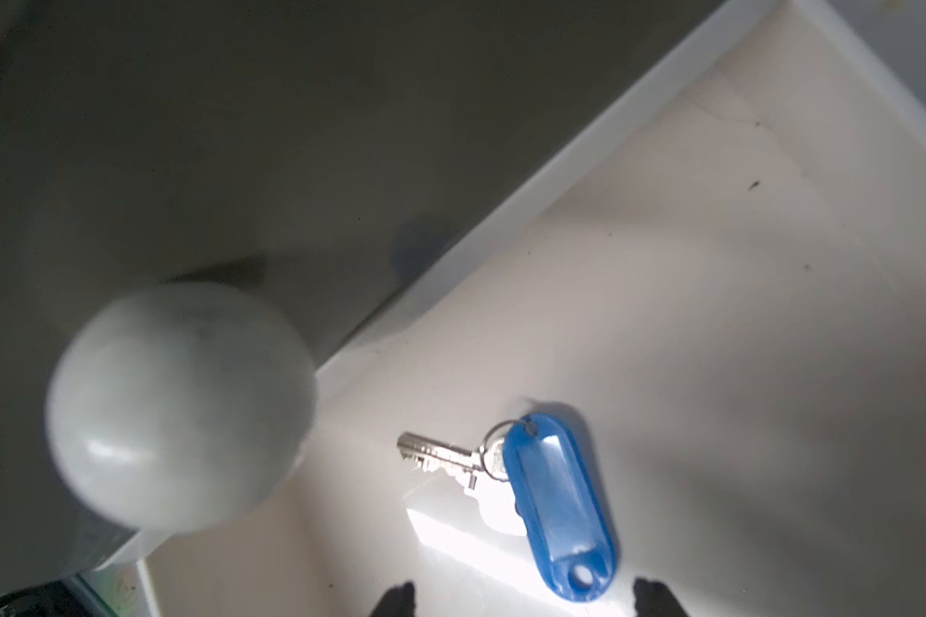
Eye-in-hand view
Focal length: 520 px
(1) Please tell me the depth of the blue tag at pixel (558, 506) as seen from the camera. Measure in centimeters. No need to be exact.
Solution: 14 cm
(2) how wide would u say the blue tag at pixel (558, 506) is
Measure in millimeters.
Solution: 21 mm
